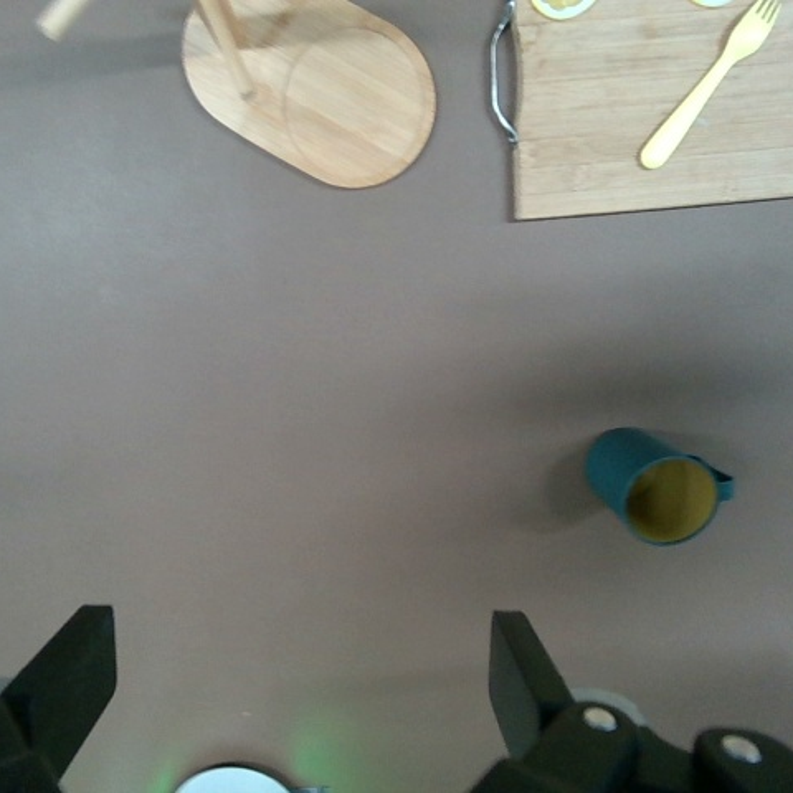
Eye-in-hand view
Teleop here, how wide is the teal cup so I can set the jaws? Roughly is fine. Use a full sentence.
The teal cup is roughly 0.08 metres across.
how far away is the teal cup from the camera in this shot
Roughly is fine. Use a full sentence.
The camera is separated from the teal cup by 0.60 metres.
